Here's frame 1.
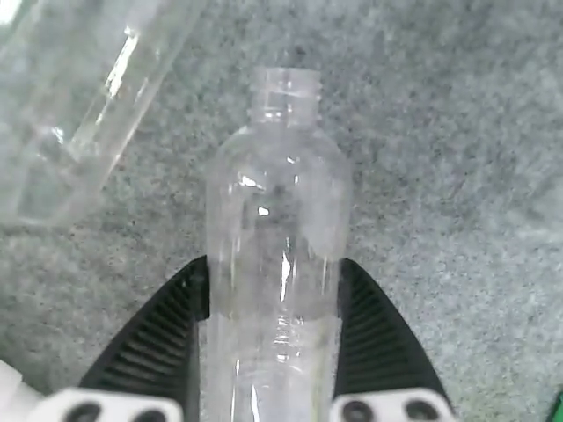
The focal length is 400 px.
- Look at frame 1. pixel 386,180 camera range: 0.13 m
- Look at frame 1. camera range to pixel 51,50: 0.11 m
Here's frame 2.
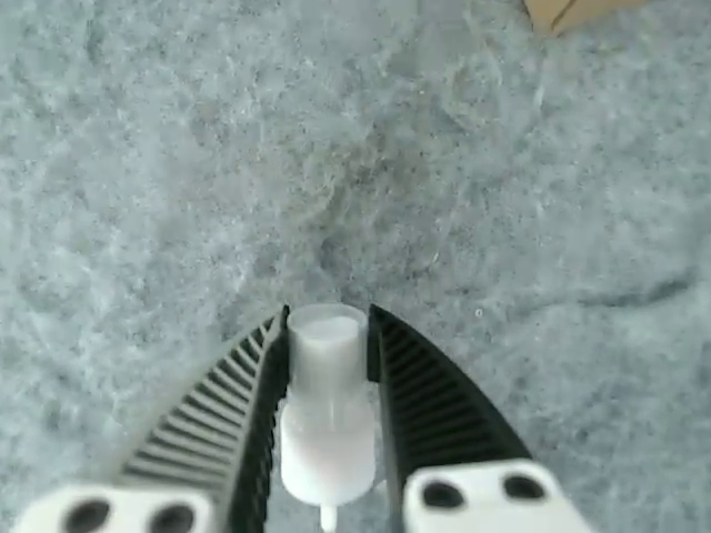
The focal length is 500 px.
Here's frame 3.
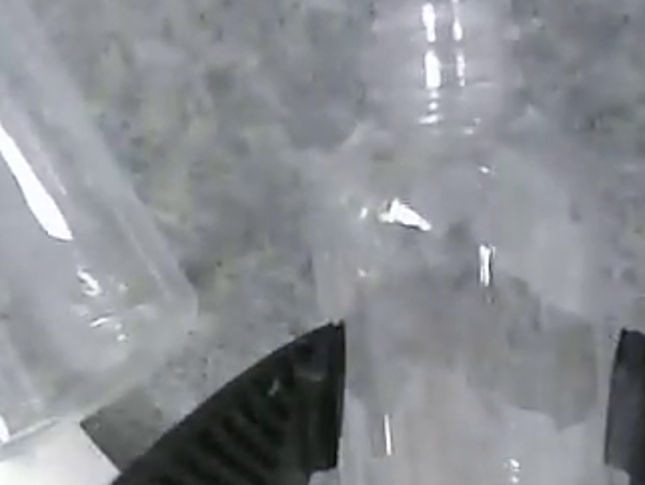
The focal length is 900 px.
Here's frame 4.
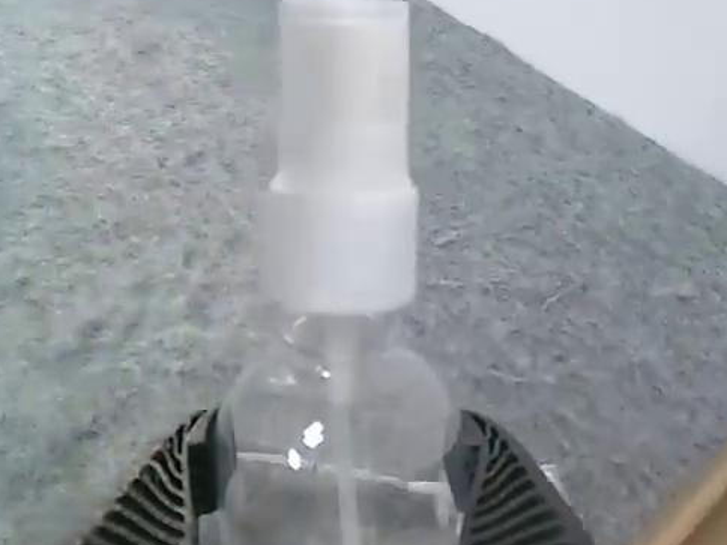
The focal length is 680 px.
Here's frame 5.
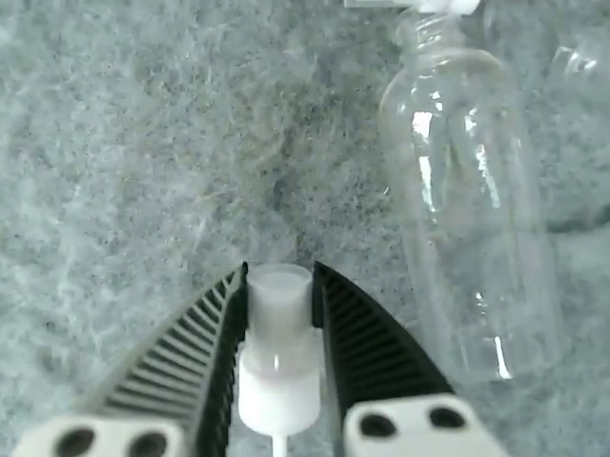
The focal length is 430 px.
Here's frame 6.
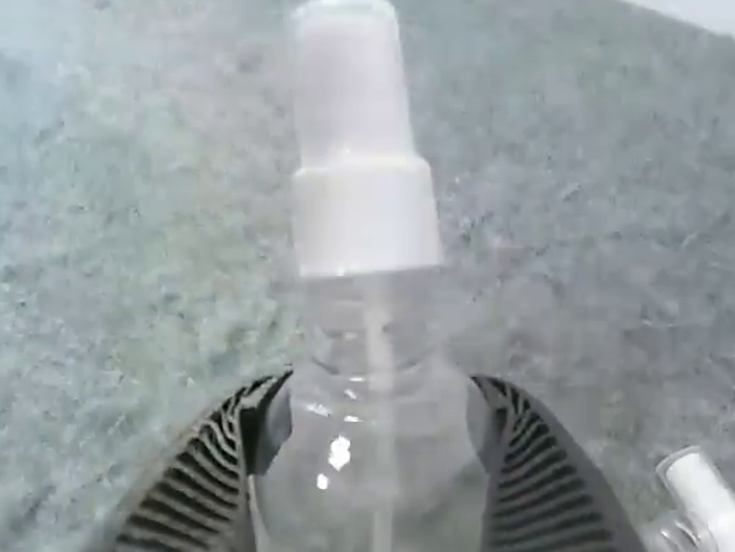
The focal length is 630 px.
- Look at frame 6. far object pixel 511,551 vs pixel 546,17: pixel 546,17
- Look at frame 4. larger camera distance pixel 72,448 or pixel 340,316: pixel 72,448
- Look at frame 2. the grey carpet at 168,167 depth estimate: 0.18 m
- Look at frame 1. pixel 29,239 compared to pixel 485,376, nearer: pixel 29,239
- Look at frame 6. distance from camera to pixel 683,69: 0.40 m
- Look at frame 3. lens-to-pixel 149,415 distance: 0.17 m
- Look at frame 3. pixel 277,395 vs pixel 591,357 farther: pixel 591,357
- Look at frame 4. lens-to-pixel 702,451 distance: 0.28 m
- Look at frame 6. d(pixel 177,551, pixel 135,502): 0.01 m
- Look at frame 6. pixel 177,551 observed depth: 0.08 m
